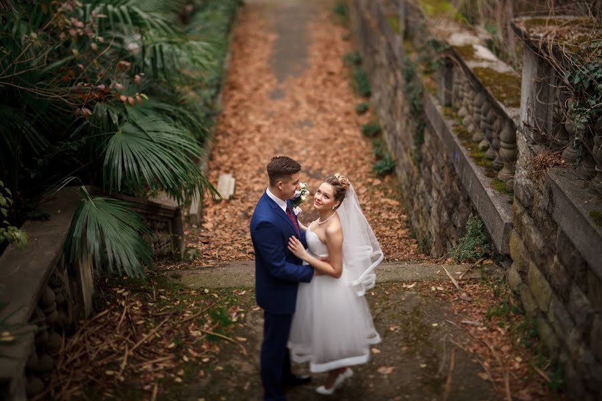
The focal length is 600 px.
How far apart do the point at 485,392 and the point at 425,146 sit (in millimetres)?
4659

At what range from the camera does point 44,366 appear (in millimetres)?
4219

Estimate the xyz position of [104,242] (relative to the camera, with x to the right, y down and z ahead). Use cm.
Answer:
(-193, 41, 593)

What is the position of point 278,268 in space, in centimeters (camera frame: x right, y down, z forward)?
(-15, 45, 399)

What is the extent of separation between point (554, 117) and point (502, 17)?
3974mm

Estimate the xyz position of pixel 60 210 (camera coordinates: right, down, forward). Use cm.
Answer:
(-215, 9, 539)

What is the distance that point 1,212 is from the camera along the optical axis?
5.55m

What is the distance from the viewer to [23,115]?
18.4 feet

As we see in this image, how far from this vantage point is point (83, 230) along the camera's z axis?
497 centimetres

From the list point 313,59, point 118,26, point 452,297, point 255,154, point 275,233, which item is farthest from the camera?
point 313,59

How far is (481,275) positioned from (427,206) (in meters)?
2.61

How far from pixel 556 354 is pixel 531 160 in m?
1.58

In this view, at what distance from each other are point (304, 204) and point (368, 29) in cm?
566

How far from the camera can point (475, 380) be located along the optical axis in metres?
4.33

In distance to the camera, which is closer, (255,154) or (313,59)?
(255,154)

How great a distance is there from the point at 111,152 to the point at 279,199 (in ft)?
7.78

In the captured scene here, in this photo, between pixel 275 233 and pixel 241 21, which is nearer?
pixel 275 233

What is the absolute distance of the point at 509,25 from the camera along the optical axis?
745 centimetres

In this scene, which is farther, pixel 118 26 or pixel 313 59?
pixel 313 59

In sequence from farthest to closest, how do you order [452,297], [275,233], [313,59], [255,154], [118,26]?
[313,59] → [255,154] → [118,26] → [452,297] → [275,233]

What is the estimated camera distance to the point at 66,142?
6.17m

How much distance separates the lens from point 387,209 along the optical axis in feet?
30.2

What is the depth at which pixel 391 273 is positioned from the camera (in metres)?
5.79
